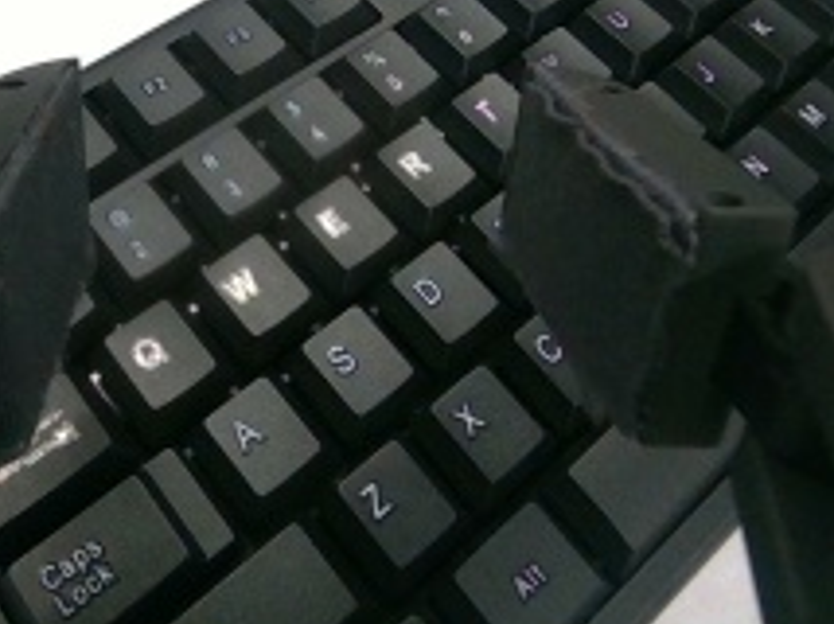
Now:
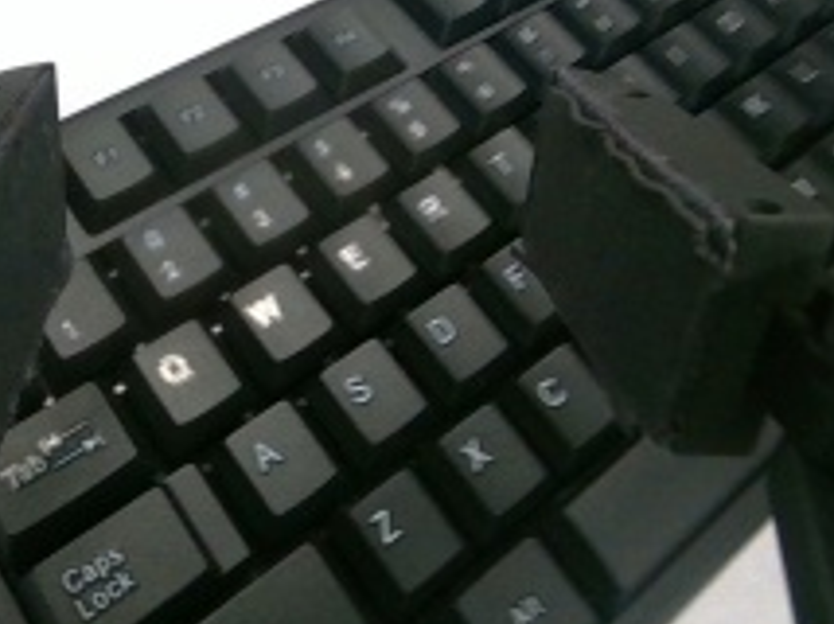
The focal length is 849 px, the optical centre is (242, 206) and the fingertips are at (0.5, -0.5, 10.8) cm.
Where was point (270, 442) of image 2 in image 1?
[250, 421]
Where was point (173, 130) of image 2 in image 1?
[137, 103]
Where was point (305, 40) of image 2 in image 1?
out of view
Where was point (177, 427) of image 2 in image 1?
[153, 411]
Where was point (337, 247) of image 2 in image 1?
[314, 213]
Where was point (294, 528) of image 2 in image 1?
[279, 508]
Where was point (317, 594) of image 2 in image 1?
[306, 575]
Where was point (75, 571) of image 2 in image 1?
[53, 567]
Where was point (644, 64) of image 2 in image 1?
out of view
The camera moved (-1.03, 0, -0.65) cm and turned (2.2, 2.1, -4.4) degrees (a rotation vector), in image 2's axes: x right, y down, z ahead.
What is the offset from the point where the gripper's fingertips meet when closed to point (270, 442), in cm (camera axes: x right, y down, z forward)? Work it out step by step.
Match in image 1: (250, 421)
Lens distortion: small
With the camera's turn undone = (250, 421) rotated by (-2.2, -2.1, 4.4) degrees = (201, 455)
Parallax in x = 201 - 270 = -69 px
Pixels from centre = 201 - 242 = -41 px
Depth = (focal length · move right - pixels from centre · move ahead) / parallax = (849 · (-1.03) - (-41) · (-0.65)) / (-69) = (-874.47 - 26.65) / (-69) = -901.12 / (-69) = 13.1 cm
Right of the camera = (x - centre x) · depth / focal length = (270 - 242) · 13.1 / 849 = 0.4 cm
Down from the camera = (y - centre y) · depth / focal length = (442 - 206) · 13.1 / 849 = 3.6 cm
From the fingertips = (right, down, depth) - fingertips = (0.4, 3.6, 13.1) - (0.5, -0.5, 10.8) = (-0.1, 4.1, 2.3) cm
Would closing now pinch that exact spot? no
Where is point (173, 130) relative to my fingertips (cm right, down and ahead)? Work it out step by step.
Match in image 1: (137, 103)
Lens distortion: small
With the camera's turn undone = (137, 103) rotated by (-2.2, -2.1, 4.4) degrees = (113, 127)
Parallax in x = 113 - 173 = -60 px
Pixels from centre = 113 - 242 = -129 px
Depth = (focal length · move right - pixels from centre · move ahead) / parallax = (849 · (-1.03) - (-129) · (-0.65)) / (-60) = (-874.47 - 83.85) / (-60) = -958.32 / (-60) = 16.0 cm
Right of the camera = (x - centre x) · depth / focal length = (173 - 242) · 16.0 / 849 = -1.3 cm
Down from the camera = (y - centre y) · depth / focal length = (130 - 206) · 16.0 / 849 = -1.4 cm
From the fingertips = (right, down, depth) - fingertips = (-1.3, -1.4, 16.0) - (0.5, -0.5, 10.8) = (-1.8, -0.9, 5.2) cm
Would closing now pinch that exact spot? no
